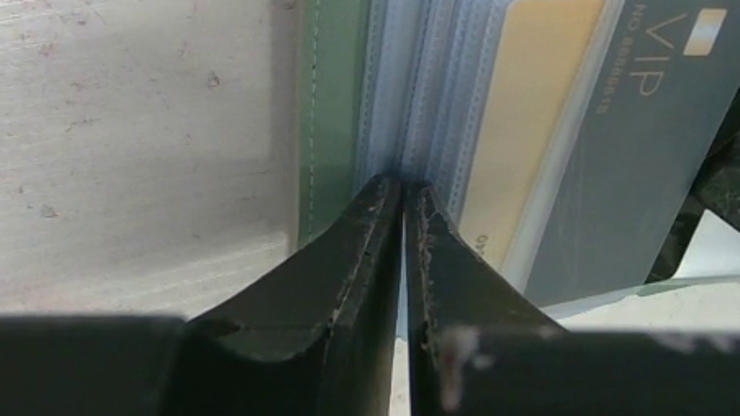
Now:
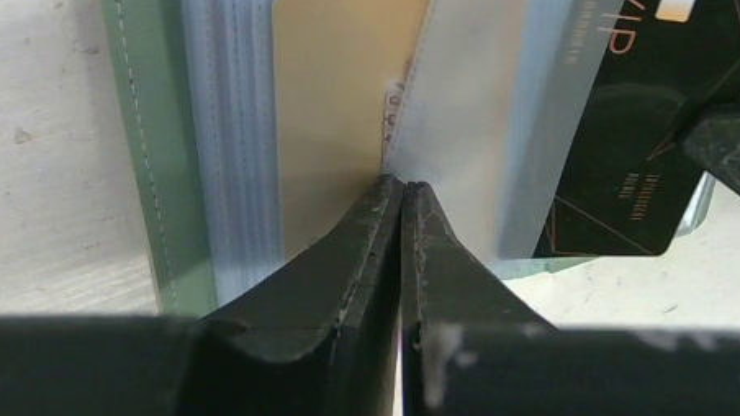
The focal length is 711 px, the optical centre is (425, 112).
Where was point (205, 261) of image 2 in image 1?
hidden
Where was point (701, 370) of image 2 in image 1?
on the gripper
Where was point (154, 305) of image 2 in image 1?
hidden
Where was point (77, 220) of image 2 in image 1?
[241, 170]
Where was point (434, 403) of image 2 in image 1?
on the gripper
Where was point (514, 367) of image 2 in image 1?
on the gripper
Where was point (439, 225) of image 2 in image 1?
on the gripper
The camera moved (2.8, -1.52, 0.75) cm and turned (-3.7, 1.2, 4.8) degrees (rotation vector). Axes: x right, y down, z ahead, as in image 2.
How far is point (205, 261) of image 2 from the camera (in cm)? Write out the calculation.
In image 1: hidden, so can't triangulate
Depth ≈ 15.3 cm
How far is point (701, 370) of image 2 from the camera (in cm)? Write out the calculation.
In image 1: it moves with the camera, so can't triangulate
Depth ≈ 3.1 cm
